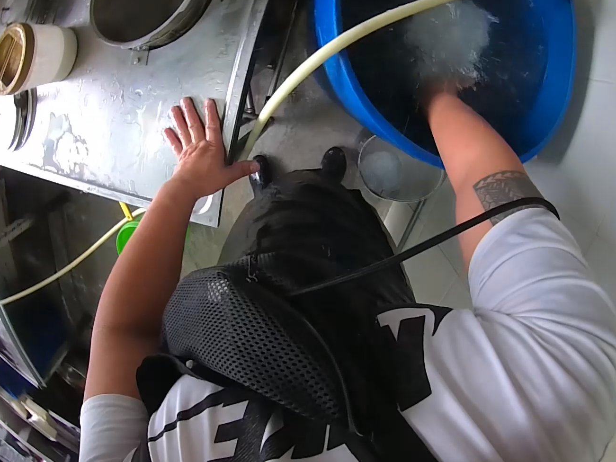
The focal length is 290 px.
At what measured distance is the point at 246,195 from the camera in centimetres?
135.5

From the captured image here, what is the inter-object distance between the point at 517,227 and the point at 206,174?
1.372 ft

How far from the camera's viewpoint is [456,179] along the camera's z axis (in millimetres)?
314

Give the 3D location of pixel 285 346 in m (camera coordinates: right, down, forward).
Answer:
(-0.013, 0.067, 0.160)

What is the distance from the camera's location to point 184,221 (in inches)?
15.93

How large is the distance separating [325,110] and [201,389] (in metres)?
1.18

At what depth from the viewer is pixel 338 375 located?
14.1 centimetres

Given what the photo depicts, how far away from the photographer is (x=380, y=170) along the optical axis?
1.04 metres

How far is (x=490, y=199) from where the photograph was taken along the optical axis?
231 millimetres

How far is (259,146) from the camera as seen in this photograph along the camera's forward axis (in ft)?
3.94

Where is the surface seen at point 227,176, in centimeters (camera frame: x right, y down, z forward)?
(-13.0, -8.7, 45.5)

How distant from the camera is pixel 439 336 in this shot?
0.561 ft

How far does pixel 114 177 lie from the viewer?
504 mm

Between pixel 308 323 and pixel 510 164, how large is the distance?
0.25 metres

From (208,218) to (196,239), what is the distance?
1036 millimetres

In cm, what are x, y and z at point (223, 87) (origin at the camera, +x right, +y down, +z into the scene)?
(-14.2, -23.8, 43.1)
